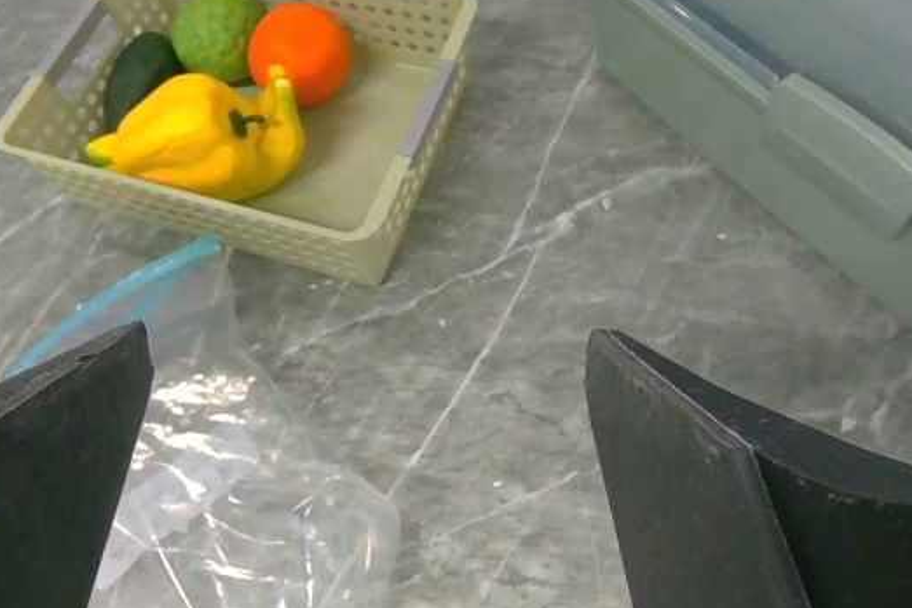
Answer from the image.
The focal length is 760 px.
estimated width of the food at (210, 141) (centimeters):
8
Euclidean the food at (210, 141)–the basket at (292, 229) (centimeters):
8
